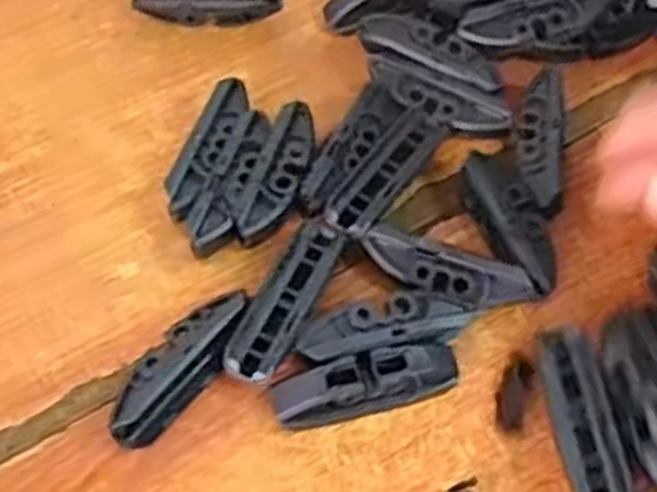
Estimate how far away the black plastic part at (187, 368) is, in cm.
37.4
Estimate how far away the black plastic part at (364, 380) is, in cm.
37.2
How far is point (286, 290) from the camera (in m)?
0.384
